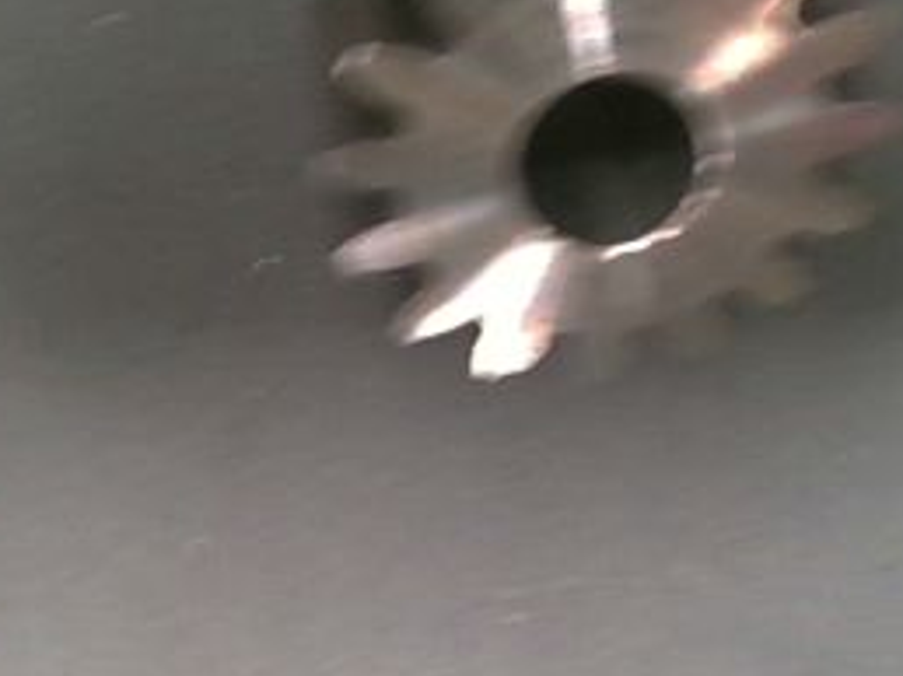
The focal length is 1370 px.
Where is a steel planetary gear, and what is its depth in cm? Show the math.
Location: (596, 169)
Endpoints: (322, 159), (836, 93)
Size in pixels = √((836 - 322)² + (159 - 93)²) = 518 px
Real size ≈ 3.7 cm
Distance from the camera = focal length × real size / size in pixels = 1370 × 3.7 / 518 = 9.8 cm
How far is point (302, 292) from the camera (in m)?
0.13
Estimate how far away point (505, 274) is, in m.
0.10
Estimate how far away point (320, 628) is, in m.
0.17
